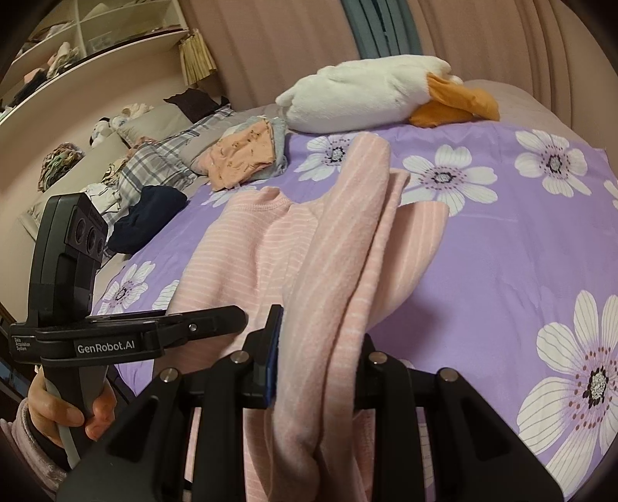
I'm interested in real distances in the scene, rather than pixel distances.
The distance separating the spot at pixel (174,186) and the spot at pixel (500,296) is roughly 113.4 cm.
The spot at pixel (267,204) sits 19.6 cm from the camera.
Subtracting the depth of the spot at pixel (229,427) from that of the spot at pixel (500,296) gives 15.8 cm.
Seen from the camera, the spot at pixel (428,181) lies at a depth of 41.5 cm.
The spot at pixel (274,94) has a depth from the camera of 132.9 cm.
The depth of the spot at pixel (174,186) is 90.5 cm.
